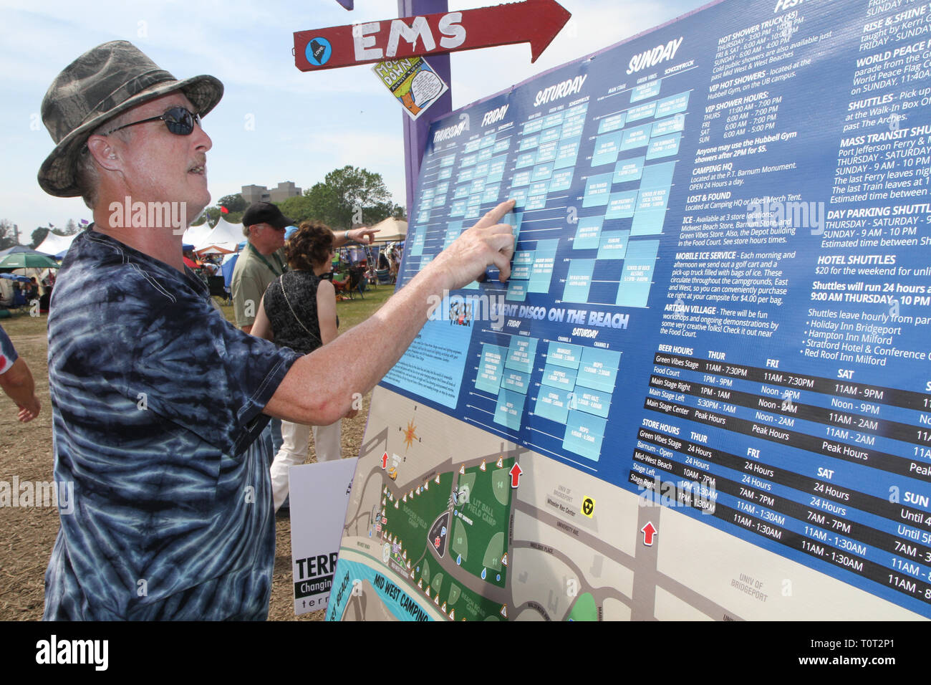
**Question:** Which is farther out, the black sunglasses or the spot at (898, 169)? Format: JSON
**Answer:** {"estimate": "black sunglasses"}

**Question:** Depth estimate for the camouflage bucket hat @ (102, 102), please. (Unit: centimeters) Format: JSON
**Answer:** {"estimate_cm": 115.0}

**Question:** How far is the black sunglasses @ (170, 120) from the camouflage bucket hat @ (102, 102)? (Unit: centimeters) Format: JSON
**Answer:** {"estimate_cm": 10.9}

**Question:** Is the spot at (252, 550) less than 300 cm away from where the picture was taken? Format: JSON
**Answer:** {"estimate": true}

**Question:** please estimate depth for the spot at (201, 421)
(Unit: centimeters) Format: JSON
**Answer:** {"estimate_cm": 103.7}

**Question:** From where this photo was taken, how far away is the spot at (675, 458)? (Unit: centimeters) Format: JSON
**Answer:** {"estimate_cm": 99.6}

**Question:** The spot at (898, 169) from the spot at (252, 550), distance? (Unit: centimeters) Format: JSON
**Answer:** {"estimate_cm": 118.9}

